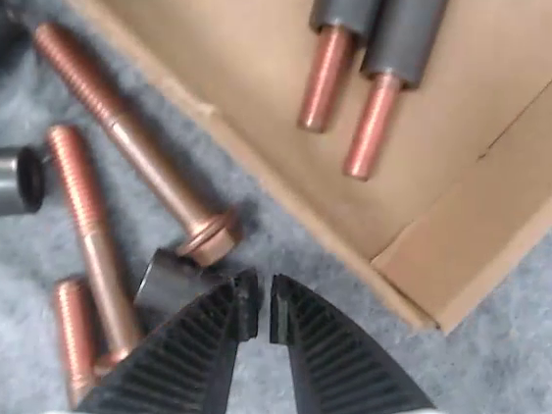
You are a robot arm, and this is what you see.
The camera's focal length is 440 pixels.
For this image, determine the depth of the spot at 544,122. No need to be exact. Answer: 14 cm
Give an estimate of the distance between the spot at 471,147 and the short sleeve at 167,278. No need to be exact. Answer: 11 cm
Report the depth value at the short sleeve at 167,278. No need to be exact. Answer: 13 cm
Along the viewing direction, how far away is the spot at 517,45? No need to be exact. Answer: 15 cm
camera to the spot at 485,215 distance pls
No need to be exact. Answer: 13 cm
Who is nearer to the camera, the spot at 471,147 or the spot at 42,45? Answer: The spot at 42,45
